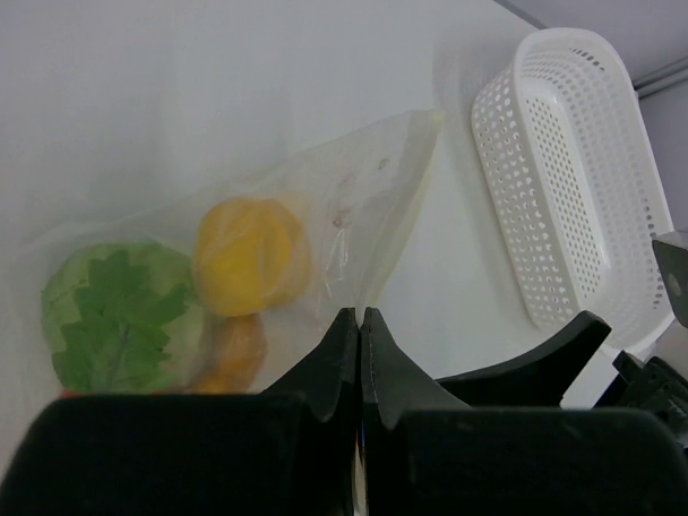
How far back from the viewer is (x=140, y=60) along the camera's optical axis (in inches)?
12.87

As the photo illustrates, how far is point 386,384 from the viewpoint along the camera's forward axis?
86 millimetres

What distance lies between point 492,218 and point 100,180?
1.266 feet

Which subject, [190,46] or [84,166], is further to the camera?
[190,46]

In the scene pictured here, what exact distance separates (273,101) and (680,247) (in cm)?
31.2

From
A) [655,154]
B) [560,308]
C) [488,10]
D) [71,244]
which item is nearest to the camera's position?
[71,244]

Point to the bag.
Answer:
[362,195]

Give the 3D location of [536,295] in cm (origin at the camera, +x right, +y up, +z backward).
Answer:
(21.0, -4.1, -47.3)

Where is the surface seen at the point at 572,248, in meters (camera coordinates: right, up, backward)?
(0.295, 0.013, -0.562)

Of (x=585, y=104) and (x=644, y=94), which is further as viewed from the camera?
(x=644, y=94)

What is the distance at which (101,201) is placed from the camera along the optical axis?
302mm

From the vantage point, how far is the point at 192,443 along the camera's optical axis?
0.03m

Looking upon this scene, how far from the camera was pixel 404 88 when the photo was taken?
0.46 metres

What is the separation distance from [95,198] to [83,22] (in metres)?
0.12

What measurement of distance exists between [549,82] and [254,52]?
0.39 m

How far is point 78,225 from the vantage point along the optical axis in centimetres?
29.3

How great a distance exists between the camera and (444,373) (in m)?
0.43

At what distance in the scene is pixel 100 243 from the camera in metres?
0.29
